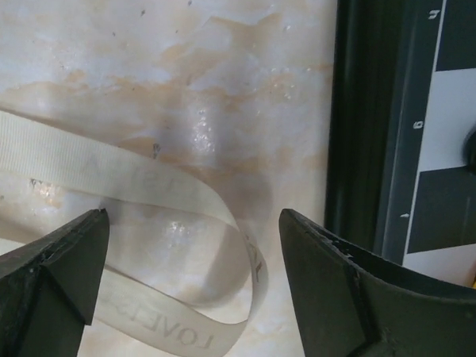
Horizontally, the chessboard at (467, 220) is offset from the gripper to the right.
